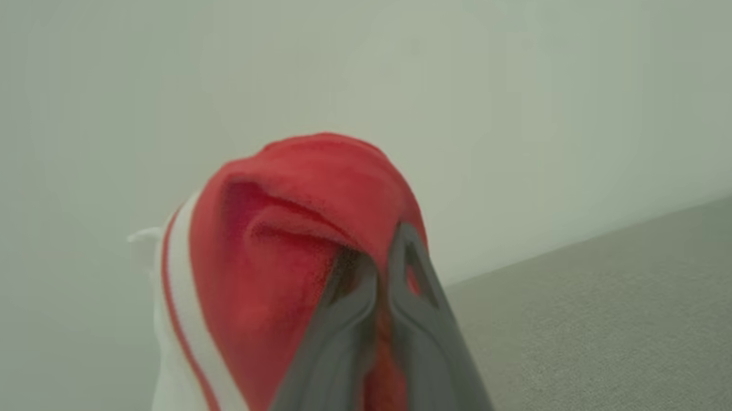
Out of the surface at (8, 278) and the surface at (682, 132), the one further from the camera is the surface at (682, 132).
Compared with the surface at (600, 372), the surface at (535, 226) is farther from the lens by 0.28 meters.
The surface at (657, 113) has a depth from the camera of 0.57 meters.
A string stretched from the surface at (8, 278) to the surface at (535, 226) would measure 0.60 meters.
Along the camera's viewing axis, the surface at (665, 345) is 0.32 meters out.
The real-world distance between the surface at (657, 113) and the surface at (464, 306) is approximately 0.39 meters.
